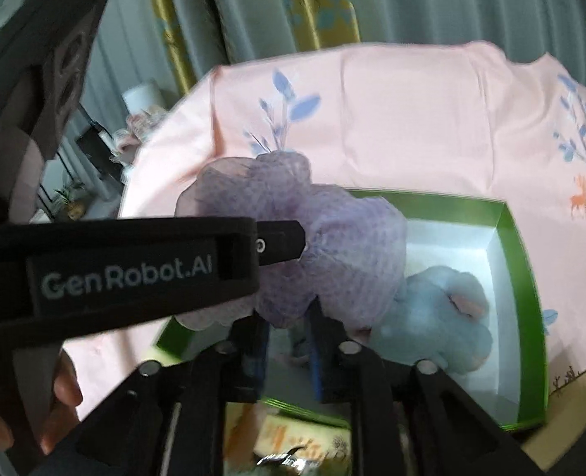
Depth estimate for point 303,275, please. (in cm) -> It's 11.5 centimeters away.
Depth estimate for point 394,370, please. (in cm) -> It's 7.5 centimeters away.
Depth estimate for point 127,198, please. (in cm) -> It's 53.0 centimeters away.
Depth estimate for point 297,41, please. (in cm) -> It's 69.5 centimeters away.
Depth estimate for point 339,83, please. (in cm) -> It's 36.8 centimeters away.
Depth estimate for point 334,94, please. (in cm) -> It's 37.6 centimeters away.
